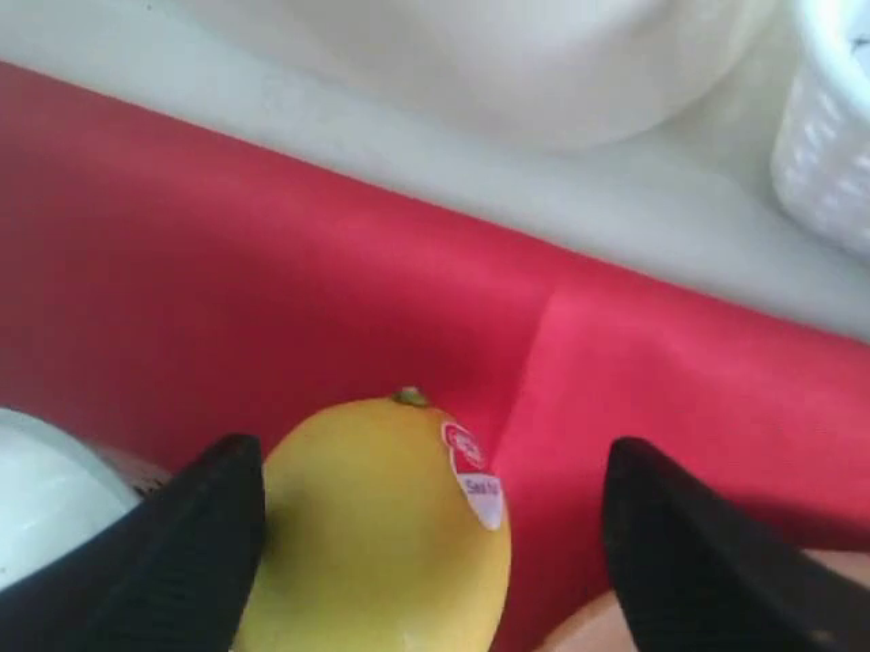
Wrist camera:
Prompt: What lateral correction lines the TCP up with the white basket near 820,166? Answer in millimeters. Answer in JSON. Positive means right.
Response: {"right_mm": 57}

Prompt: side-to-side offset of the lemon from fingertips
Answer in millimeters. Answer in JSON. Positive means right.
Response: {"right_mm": -9}

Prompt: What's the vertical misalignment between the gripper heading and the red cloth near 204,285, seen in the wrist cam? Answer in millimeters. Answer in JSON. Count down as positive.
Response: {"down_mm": -13}

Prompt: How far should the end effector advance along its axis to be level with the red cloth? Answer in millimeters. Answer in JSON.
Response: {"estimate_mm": 72}

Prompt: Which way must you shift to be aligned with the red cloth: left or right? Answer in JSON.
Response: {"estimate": "left"}

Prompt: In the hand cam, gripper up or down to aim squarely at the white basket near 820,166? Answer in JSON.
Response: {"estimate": "up"}

